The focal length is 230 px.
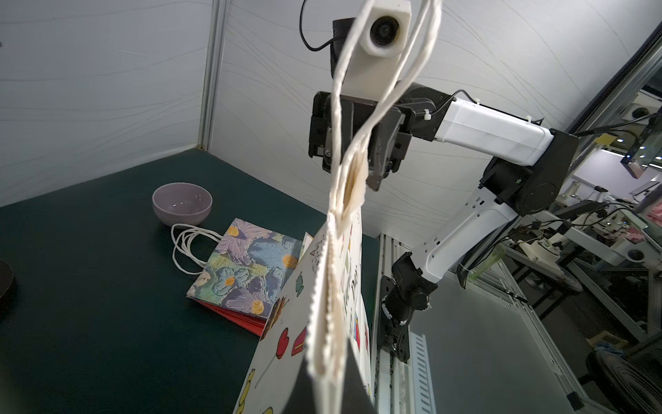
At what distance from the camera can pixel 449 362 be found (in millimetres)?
511

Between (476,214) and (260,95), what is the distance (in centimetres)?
68.8

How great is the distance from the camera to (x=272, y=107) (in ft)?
2.507

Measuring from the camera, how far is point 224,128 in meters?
0.836

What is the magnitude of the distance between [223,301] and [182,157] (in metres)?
0.529

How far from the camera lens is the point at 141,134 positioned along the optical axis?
2.065 ft

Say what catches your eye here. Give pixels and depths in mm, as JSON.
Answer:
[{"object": "bowl", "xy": [181, 204], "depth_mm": 544}]

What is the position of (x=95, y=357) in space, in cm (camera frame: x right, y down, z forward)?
(-30.7, 19.6, 30.7)

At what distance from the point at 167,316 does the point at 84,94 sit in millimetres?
460

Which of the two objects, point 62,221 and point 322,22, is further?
point 322,22

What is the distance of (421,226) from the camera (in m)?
0.796

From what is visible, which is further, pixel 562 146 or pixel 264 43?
pixel 264 43

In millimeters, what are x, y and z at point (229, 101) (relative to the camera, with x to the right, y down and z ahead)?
(-333, -313, 795)

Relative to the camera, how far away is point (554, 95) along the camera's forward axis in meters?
0.577

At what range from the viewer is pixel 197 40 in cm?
67.5

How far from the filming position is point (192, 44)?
0.664 metres

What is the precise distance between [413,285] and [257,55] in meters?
0.744

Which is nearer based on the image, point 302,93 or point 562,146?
point 562,146
